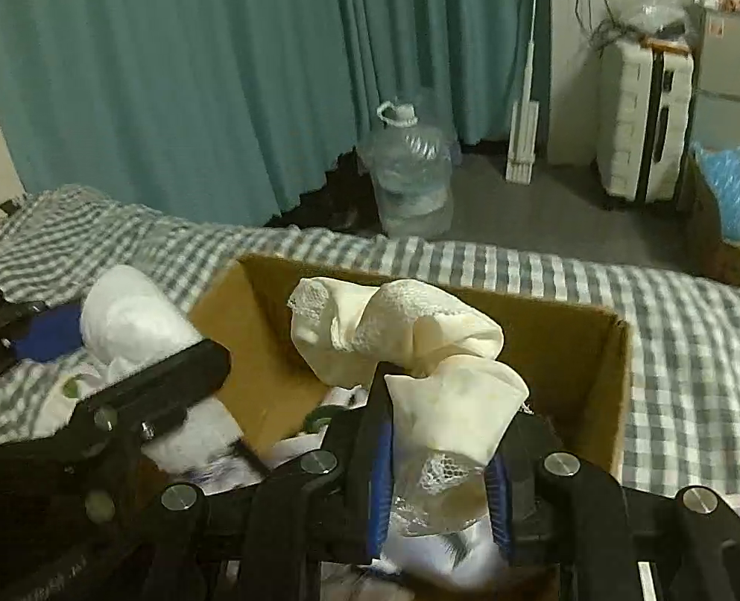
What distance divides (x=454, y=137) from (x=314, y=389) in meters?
1.81

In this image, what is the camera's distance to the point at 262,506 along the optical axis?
72 millimetres

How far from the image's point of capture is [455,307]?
117 millimetres

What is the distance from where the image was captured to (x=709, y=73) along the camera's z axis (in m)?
1.03

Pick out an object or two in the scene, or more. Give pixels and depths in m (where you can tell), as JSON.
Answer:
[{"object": "cream lace cloth", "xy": [431, 345]}, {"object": "grey-and-white checked blanket", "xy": [737, 337], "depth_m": 0.265}, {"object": "water jug", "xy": [410, 182]}, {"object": "open cardboard box", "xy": [596, 351], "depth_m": 0.203}]

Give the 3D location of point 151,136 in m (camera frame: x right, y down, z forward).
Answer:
(-0.585, -0.406, 1.052)

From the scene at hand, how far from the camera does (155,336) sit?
0.13 metres

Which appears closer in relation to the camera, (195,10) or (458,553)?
(458,553)

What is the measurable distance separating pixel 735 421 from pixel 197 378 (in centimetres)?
30.8

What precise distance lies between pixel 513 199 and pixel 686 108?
29.49 inches

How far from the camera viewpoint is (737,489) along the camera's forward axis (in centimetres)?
19.5

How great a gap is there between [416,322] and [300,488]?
0.05 m

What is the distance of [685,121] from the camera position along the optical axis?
1154 millimetres

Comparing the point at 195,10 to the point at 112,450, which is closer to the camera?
the point at 112,450

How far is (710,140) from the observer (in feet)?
3.80

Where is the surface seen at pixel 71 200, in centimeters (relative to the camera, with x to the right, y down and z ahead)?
(-49.3, -14.4, 62.0)

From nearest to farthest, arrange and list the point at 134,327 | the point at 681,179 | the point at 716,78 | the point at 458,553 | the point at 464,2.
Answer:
the point at 134,327
the point at 458,553
the point at 716,78
the point at 681,179
the point at 464,2

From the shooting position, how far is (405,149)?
1378mm
